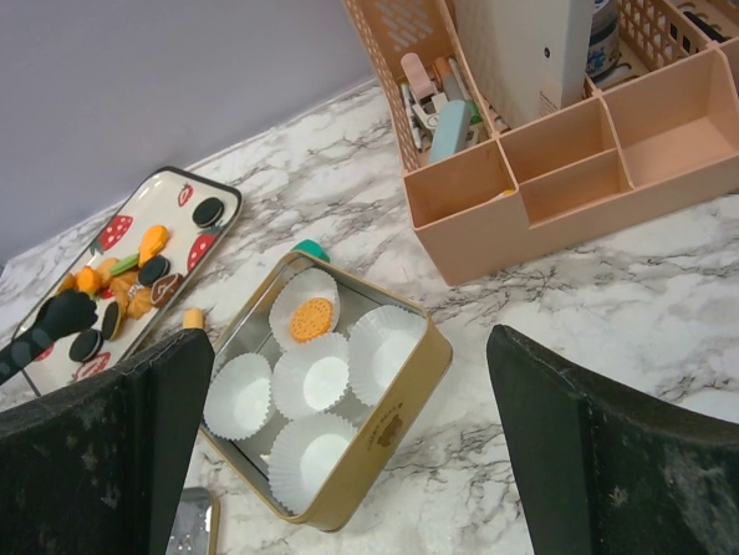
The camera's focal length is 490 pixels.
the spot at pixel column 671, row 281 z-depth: 14.2 in.
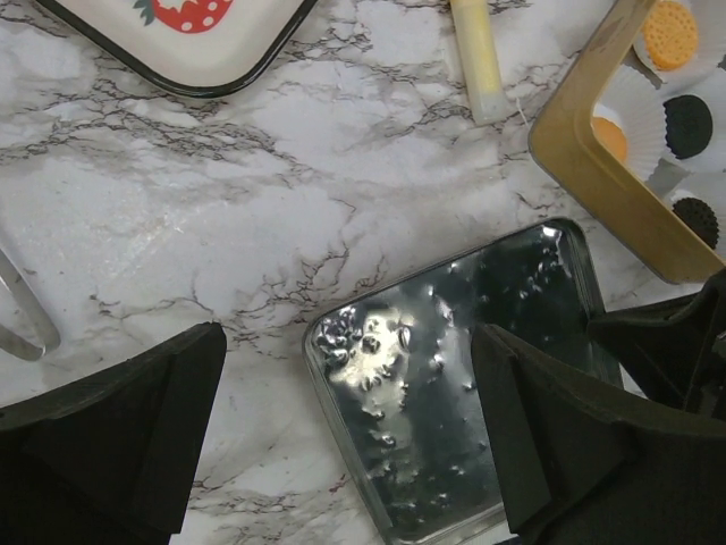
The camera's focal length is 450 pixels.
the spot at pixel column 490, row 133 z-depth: 12.0 in.
